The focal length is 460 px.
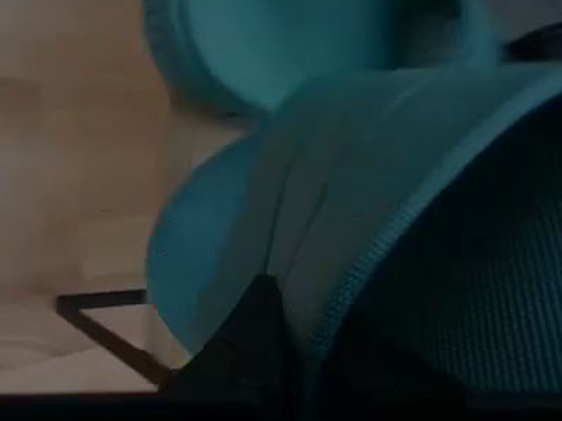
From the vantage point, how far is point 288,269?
0.098 meters

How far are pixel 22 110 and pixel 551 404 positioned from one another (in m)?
0.319

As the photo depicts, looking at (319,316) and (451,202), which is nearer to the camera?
(319,316)

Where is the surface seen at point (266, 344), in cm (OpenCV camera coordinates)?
(-0.2, 2.1, 7.1)

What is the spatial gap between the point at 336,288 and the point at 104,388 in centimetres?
31.5

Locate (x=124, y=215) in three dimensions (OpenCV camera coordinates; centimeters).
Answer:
(-11.7, 0.4, 33.3)

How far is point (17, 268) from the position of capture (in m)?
0.286

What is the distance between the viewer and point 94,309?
1.058 ft

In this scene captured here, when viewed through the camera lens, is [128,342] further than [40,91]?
Yes

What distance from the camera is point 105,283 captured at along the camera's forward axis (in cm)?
32.7

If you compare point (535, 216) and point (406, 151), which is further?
point (535, 216)

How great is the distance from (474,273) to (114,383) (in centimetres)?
29.5

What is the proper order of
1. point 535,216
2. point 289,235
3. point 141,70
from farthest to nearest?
point 141,70, point 535,216, point 289,235

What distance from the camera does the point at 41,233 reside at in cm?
29.5

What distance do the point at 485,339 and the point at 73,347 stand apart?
283 millimetres

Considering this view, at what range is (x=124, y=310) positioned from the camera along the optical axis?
1.109 ft

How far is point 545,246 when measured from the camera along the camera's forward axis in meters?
0.127

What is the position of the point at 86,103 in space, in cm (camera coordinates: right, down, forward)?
(-13.5, -7.4, 31.0)

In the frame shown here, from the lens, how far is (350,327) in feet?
0.251

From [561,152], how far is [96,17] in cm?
29.7

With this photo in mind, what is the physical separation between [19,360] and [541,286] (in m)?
0.304

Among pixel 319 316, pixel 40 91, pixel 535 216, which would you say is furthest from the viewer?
pixel 40 91

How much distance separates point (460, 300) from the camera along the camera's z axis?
13.3 centimetres
